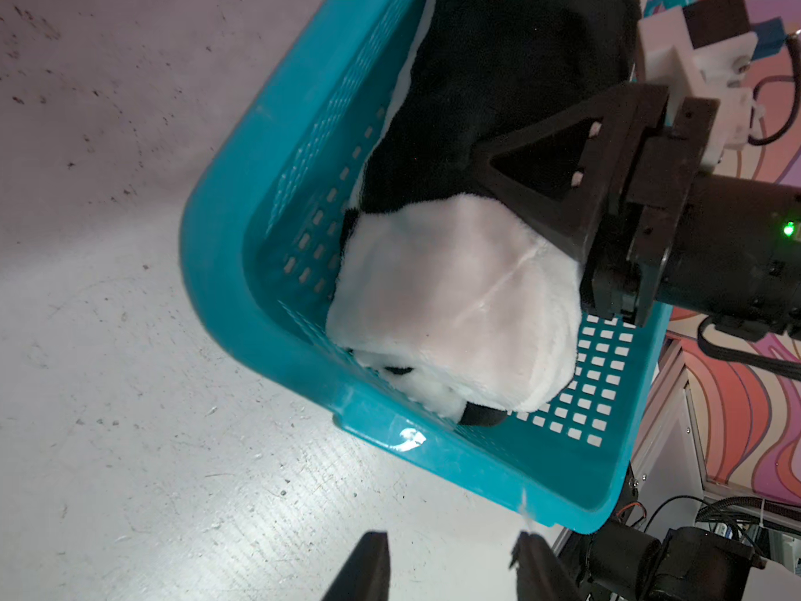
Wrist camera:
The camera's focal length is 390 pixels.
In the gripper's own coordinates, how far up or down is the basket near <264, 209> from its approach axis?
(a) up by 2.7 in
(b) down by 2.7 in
a
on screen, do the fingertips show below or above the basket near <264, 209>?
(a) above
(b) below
b
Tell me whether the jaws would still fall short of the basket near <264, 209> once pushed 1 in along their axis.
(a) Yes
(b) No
a
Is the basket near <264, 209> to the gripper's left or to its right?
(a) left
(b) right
a
